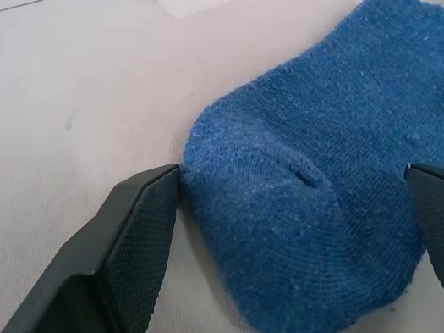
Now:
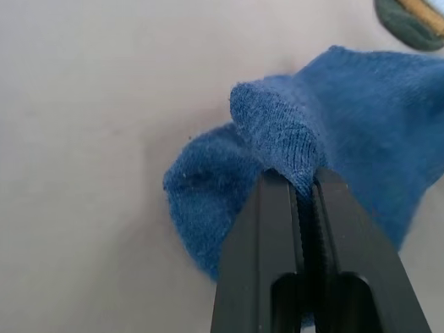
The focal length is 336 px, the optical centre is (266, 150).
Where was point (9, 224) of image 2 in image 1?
out of view
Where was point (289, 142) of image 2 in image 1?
moved
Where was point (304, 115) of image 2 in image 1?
moved
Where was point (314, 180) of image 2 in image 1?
on the gripper
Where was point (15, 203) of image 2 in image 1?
out of view
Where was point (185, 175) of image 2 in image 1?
moved
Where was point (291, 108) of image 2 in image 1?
moved
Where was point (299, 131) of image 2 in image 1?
moved
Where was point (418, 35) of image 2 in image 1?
out of view
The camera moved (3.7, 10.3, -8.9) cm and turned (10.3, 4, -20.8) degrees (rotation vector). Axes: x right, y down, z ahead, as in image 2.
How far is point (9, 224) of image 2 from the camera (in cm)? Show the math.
Match in image 1: out of view, so can't triangulate
Depth by eye ≈ 10.2 cm
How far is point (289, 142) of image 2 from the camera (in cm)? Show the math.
Match in image 1: it moved, so can't triangulate
Depth by eye ≈ 8.7 cm
